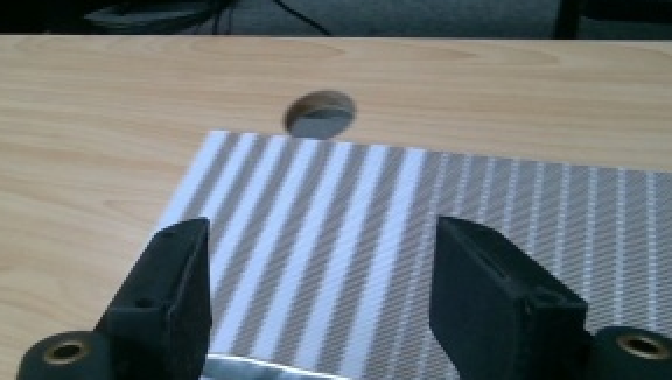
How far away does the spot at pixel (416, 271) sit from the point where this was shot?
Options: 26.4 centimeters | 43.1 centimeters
26.4 centimeters
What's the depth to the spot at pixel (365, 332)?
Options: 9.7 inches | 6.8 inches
9.7 inches
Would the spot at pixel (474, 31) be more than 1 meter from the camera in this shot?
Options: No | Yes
Yes
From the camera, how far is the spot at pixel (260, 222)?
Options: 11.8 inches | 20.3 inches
11.8 inches
